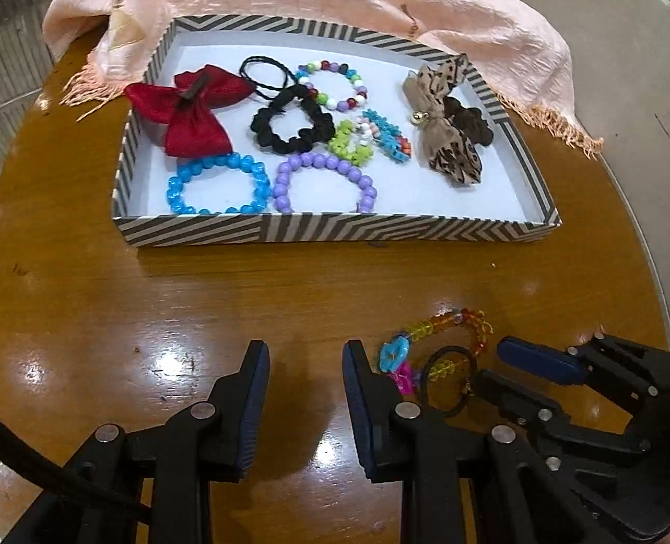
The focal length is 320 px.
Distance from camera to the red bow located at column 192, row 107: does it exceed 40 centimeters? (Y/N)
N
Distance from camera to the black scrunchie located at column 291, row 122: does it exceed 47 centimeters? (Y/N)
N
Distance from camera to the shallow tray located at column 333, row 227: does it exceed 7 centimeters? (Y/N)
Y
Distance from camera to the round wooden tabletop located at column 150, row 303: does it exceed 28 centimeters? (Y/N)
N
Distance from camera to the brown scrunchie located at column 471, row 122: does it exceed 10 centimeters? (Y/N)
Y
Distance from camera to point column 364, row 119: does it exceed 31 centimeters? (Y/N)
N
